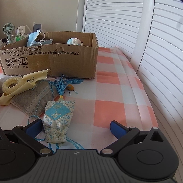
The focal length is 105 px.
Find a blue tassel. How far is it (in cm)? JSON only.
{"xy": [65, 83], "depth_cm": 20.1}
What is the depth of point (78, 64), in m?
0.209
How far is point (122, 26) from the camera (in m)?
0.388
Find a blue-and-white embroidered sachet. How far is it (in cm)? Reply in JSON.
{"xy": [58, 117], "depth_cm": 13.1}
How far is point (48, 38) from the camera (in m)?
0.391
